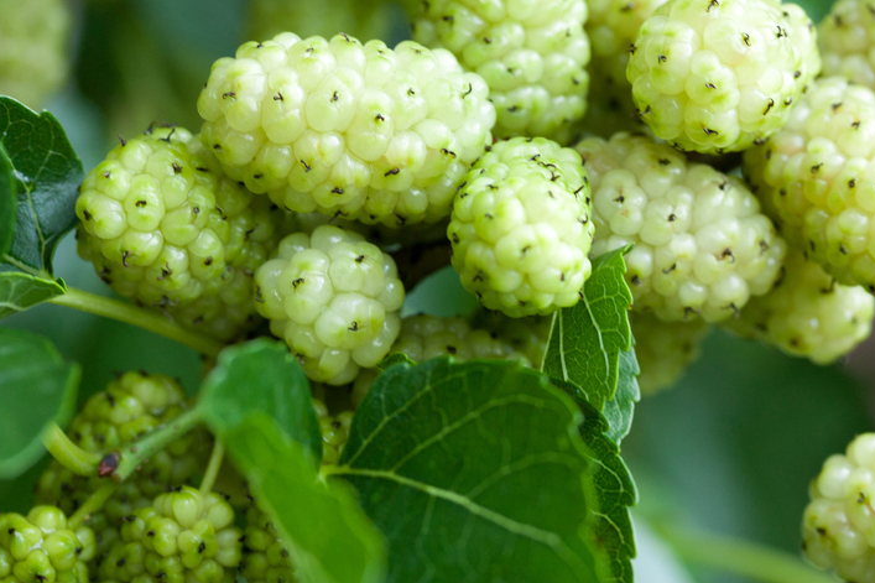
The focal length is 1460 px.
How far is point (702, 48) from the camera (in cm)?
12.2
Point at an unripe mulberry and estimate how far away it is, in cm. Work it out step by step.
Pixel: (347, 125)
Edges: (198, 108), (488, 142)
Span in pixels = √((488 − 198)² + (142 − 108)²) = 292 px
True span ≈ 2.4 cm
Distance from the camera = focal length × true span / span in pixels = 1460 × 2.4 / 292 = 12.0 cm
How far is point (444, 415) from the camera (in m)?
0.116
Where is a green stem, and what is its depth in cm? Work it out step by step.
Pixel: (137, 319)
Edges: (50, 298), (222, 348)
Span in pixels = √((222 − 50)² + (348 − 298)²) = 179 px
True span ≈ 1.5 cm
Distance from the camera = focal length × true span / span in pixels = 1460 × 1.5 / 179 = 12.2 cm
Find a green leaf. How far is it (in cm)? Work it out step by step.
Pixel: (37, 178)
Edges: (25, 105), (51, 272)
Span in pixels = √((51 − 25)² + (272 − 105)²) = 169 px
True span ≈ 1.5 cm
Distance from the camera = focal length × true span / span in pixels = 1460 × 1.5 / 169 = 13.0 cm
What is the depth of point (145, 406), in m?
0.128
